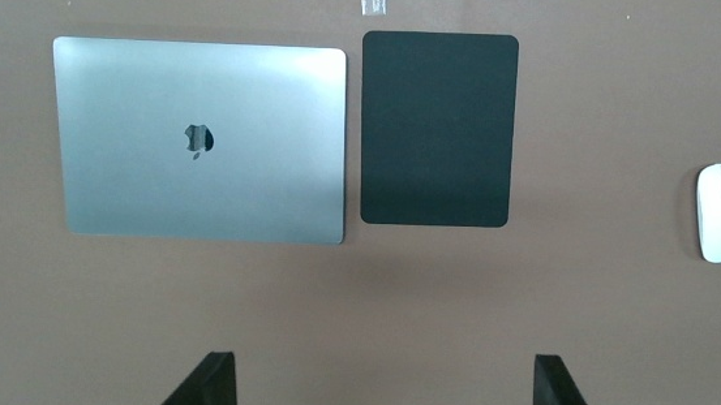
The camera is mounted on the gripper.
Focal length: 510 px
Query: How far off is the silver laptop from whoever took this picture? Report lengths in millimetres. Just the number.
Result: 535
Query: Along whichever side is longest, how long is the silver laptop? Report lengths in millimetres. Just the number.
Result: 305
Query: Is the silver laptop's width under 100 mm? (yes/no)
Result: no
